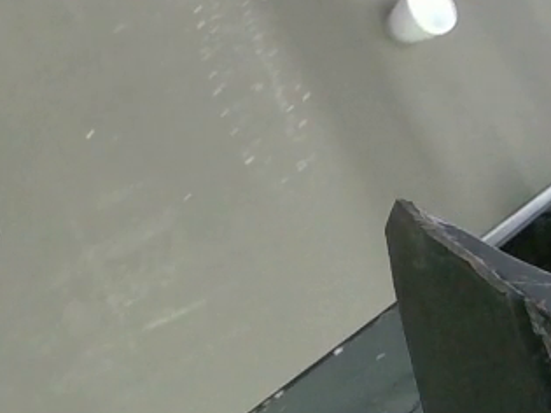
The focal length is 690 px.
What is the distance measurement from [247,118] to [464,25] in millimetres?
261

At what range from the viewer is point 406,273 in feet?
0.468

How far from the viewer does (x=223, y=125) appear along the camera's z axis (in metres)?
0.461

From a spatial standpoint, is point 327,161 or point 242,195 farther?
point 327,161

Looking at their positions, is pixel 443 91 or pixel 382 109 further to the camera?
pixel 443 91

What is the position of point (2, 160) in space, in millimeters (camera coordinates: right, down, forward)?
(-156, -26, 375)

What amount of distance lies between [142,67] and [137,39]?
21mm

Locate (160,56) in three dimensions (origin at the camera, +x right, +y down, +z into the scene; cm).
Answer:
(-7.7, -10.0, 44.7)

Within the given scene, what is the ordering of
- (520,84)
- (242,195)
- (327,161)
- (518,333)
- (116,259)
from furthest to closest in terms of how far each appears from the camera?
(520,84), (327,161), (242,195), (116,259), (518,333)

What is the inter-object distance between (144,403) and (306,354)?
0.114 m

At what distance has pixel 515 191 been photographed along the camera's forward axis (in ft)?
1.964

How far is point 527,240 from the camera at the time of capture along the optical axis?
57.4 cm

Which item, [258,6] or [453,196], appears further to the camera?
[453,196]

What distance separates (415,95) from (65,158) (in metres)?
0.298

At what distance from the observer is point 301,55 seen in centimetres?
51.4

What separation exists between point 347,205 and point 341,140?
0.049 m

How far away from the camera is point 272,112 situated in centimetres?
48.5

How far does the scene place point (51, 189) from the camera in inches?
15.26

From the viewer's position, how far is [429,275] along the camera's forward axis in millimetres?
129

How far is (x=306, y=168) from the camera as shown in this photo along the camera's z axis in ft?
1.606

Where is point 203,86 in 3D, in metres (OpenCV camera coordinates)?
(-0.049, -0.082, 0.460)

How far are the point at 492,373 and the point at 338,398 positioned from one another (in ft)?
1.194

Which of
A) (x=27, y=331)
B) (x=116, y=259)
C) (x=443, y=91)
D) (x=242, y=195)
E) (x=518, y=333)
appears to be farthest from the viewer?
(x=443, y=91)
